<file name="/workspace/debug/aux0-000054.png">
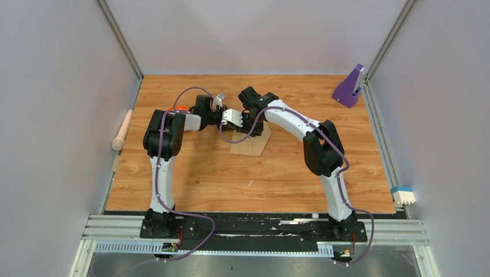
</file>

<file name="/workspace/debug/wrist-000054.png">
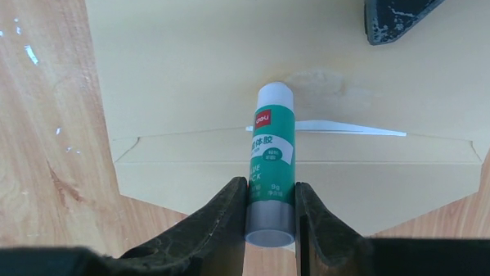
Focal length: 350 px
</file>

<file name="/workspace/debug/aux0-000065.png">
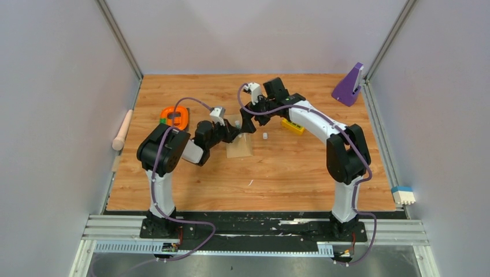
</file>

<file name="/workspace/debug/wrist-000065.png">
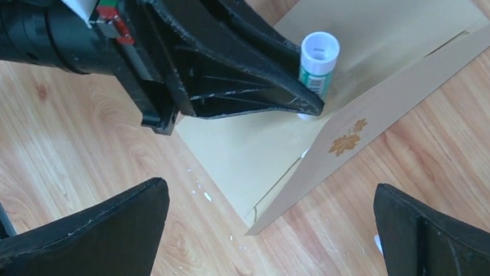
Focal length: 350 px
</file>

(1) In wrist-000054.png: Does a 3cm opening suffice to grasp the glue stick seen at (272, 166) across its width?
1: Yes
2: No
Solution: 1
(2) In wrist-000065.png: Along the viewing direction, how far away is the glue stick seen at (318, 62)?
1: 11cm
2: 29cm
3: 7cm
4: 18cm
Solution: 4
